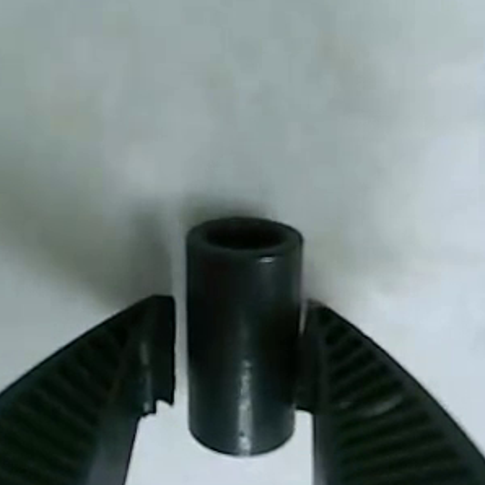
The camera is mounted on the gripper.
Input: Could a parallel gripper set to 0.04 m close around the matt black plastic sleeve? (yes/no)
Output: Yes
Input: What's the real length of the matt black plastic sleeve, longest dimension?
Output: In real life, the matt black plastic sleeve is about 0.040 m long.
